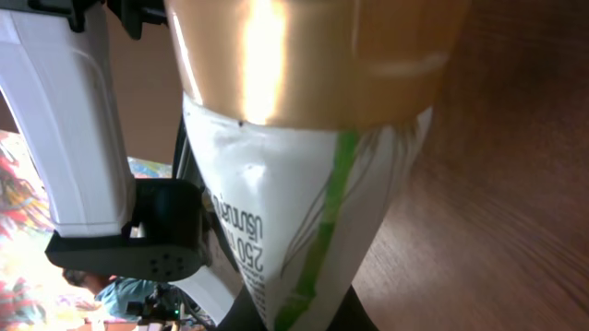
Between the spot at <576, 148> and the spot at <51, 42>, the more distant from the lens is the spot at <576, 148>.
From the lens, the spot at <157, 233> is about 27.7 centimetres away.
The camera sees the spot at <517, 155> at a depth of 29.5 centimetres.
